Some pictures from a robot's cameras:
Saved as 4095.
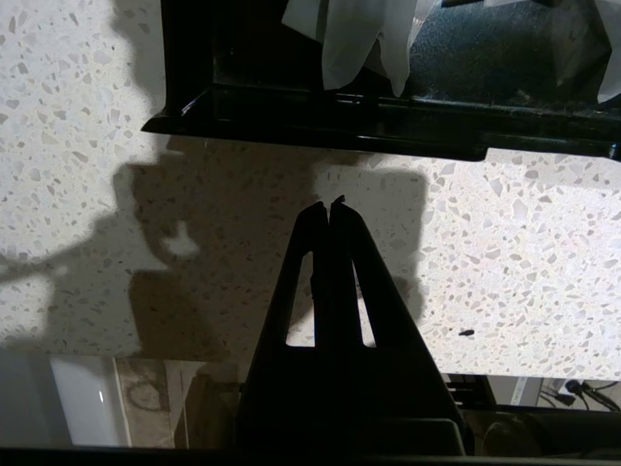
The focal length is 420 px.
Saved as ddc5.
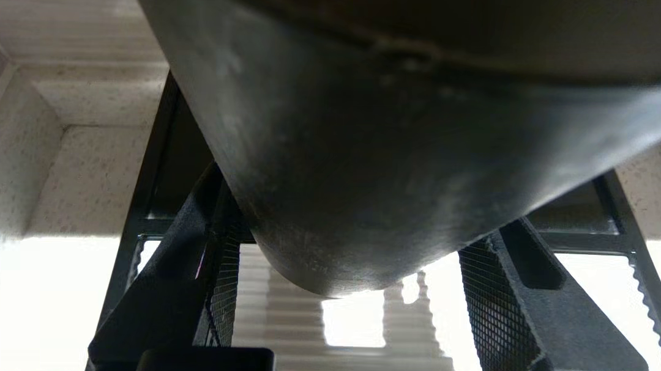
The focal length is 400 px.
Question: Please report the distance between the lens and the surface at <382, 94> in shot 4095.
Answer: It's about 14.3 cm away.

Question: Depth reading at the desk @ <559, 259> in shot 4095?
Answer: The depth is 17.1 cm.

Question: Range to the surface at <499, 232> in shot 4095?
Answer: Around 16.6 cm.

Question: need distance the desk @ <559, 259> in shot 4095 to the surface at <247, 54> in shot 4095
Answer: It comes to 14.3 cm.

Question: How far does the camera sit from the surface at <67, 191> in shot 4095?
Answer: 15.5 cm, roughly.

